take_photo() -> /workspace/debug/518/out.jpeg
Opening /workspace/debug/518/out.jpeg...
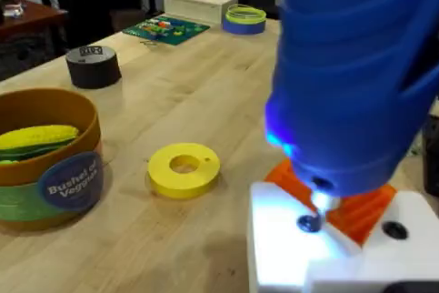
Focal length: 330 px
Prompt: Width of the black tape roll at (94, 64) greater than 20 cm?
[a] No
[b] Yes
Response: [a]

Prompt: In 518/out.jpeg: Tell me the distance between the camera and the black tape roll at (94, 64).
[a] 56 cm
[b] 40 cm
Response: [a]

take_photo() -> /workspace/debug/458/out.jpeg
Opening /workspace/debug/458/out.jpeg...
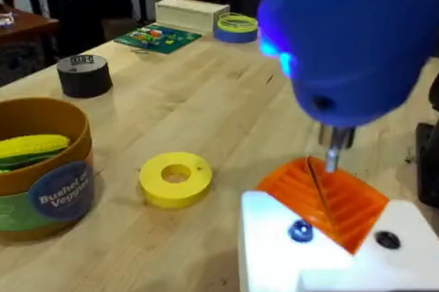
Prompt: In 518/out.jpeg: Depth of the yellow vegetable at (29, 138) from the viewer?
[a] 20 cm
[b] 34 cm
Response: [b]

